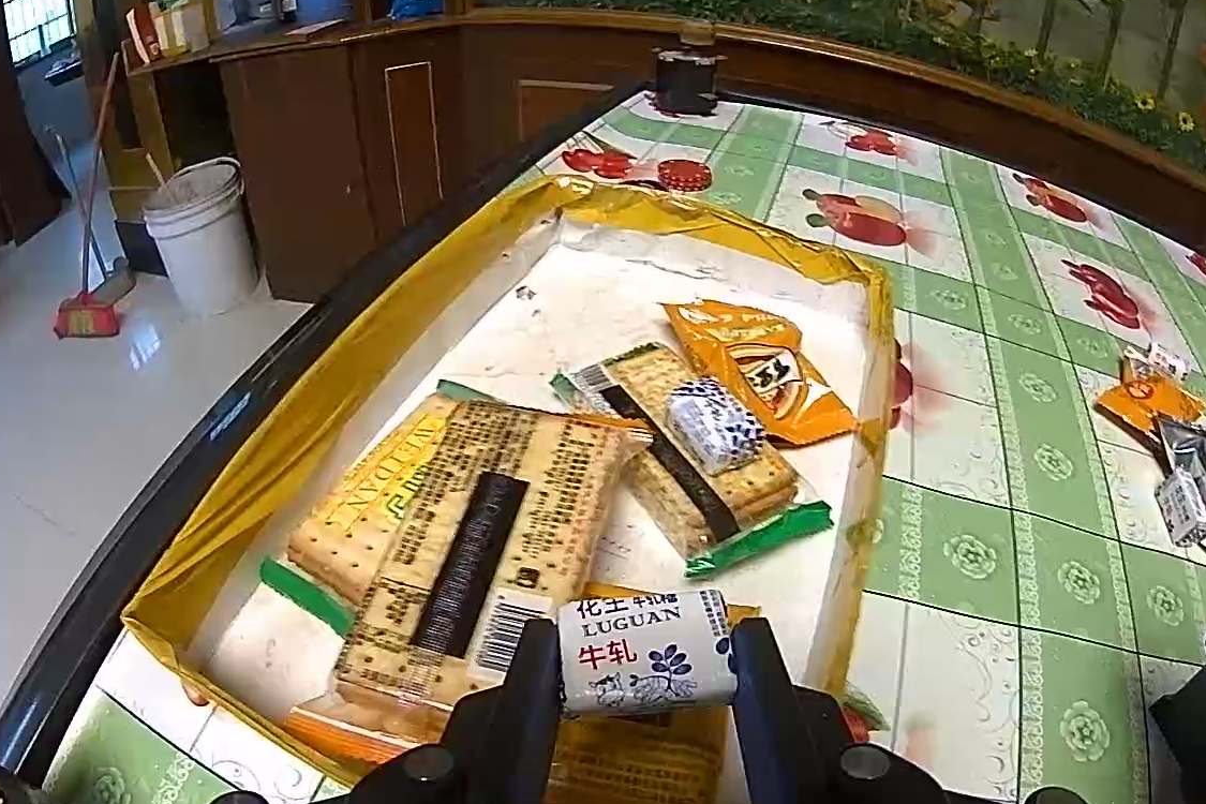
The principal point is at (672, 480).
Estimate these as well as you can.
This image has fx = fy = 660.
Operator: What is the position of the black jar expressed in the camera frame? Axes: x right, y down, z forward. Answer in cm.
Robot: (4.1, -36.3, 53.6)
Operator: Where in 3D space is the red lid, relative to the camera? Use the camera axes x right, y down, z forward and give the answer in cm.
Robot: (2.7, -20.6, 43.3)
